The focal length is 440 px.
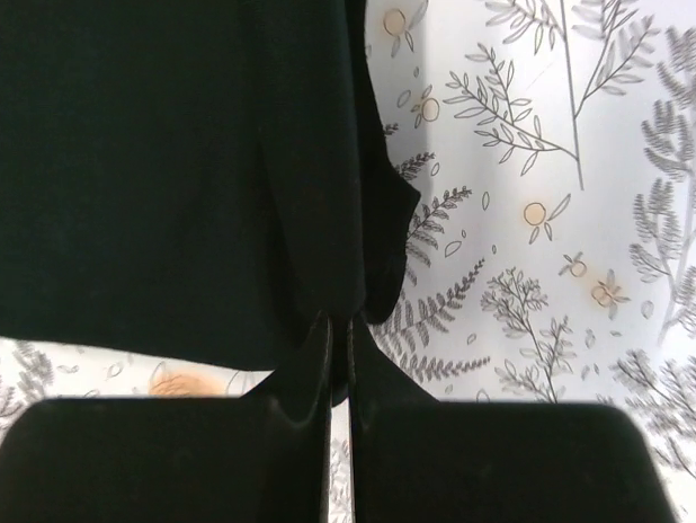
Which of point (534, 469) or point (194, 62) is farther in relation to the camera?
point (194, 62)

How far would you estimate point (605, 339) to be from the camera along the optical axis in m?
0.175

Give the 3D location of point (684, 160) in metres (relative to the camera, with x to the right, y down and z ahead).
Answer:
(0.118, -0.035, 0.155)

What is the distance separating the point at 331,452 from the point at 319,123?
0.093 m

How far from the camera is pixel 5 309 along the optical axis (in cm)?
19.7

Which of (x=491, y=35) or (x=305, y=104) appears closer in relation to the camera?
(x=305, y=104)

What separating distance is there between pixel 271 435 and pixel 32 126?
0.604 feet

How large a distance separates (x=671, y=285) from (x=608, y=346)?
3.2cm

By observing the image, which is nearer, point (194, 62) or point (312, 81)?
point (312, 81)

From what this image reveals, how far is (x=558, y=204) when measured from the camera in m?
0.166

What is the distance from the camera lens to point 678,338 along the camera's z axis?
170 millimetres

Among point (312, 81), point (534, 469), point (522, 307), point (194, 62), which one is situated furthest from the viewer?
point (522, 307)

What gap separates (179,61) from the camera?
152mm

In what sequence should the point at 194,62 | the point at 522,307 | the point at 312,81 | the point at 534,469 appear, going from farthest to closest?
1. the point at 522,307
2. the point at 194,62
3. the point at 312,81
4. the point at 534,469

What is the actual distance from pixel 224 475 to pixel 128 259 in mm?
166

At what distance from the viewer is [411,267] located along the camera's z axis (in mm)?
183

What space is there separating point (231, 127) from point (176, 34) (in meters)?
0.037

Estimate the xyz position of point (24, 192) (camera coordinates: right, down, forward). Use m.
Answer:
(-0.130, -0.028, 0.175)

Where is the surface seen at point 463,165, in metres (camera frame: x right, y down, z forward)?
(0.044, -0.037, 0.169)

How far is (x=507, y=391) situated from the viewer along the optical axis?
18.8 cm

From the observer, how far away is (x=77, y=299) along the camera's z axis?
0.185 metres

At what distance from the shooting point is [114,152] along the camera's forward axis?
0.164 meters

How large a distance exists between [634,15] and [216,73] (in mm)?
142
